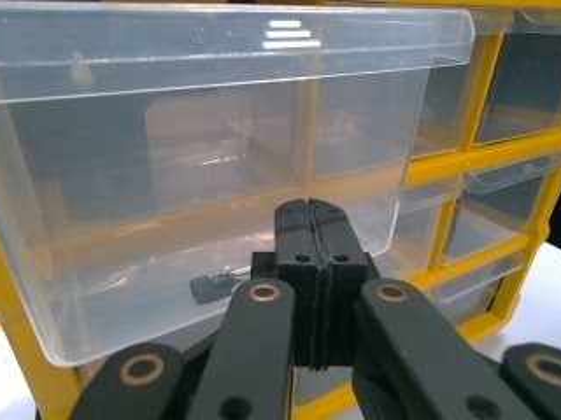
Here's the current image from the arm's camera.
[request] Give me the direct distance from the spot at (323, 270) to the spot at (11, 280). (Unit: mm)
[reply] Just about 103 mm.
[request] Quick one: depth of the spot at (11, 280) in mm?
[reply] Maybe 119 mm.
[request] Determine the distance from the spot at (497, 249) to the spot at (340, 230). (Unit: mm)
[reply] It comes to 281 mm.
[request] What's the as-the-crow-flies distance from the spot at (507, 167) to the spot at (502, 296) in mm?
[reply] About 171 mm, straight-line.
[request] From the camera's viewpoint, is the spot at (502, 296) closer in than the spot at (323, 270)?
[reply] No.
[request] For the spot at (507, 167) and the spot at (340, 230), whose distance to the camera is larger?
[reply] Farther: the spot at (507, 167)
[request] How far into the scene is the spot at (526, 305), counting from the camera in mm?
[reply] About 438 mm from the camera.
